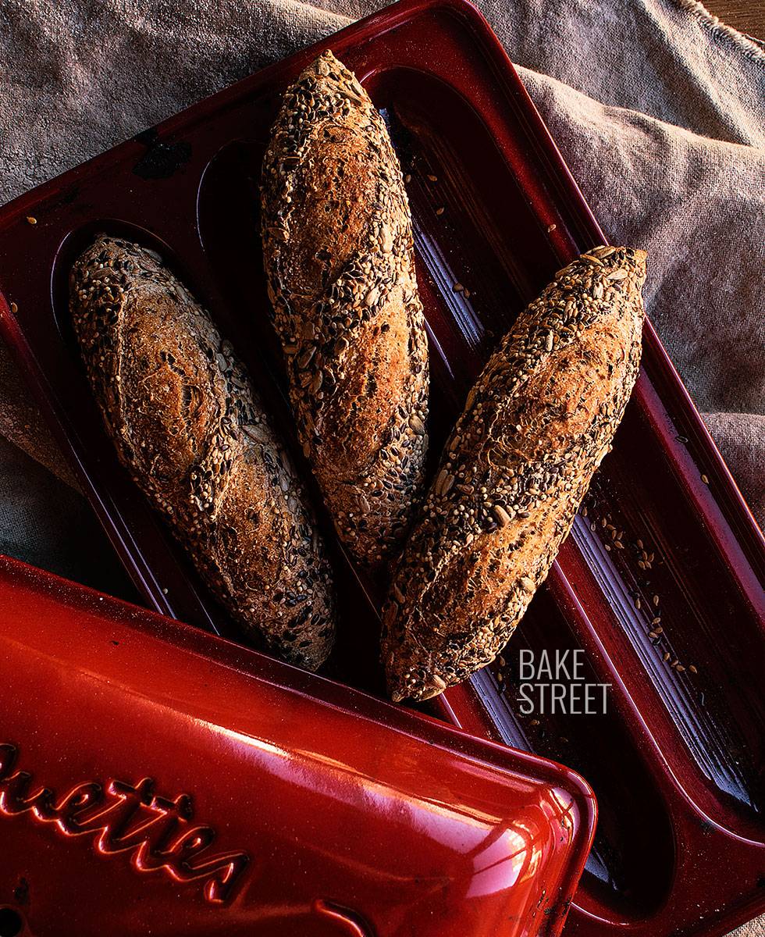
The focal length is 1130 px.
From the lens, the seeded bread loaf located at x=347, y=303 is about forty-eight centimetres away.
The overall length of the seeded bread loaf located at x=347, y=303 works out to twenty-two centimetres.
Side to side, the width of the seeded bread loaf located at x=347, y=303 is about six centimetres.
